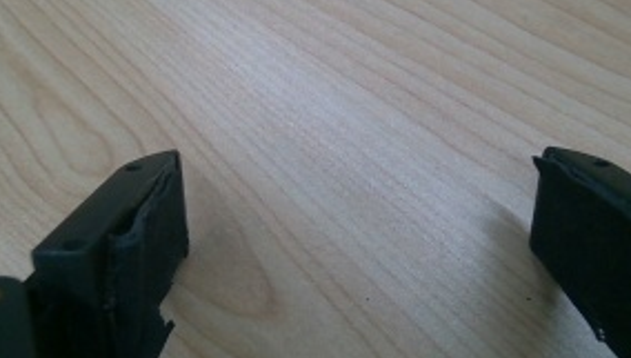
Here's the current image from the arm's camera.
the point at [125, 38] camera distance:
131 millimetres
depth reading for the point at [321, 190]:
113 millimetres
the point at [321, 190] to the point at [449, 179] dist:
31 millimetres
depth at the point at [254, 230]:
110 millimetres
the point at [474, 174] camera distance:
115 millimetres
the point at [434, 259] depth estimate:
107 millimetres
